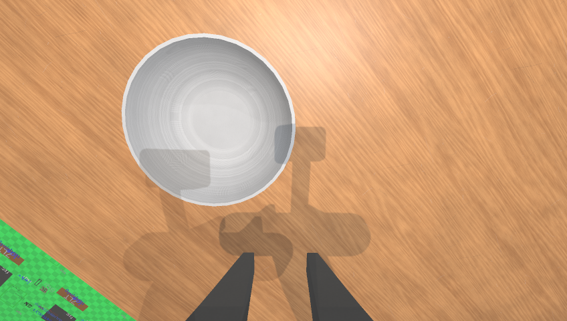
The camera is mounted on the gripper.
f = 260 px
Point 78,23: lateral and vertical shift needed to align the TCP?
0.20 m left / 0.16 m up
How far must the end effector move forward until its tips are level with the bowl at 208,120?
0.16 m
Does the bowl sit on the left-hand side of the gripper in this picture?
Yes
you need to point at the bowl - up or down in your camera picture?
Up
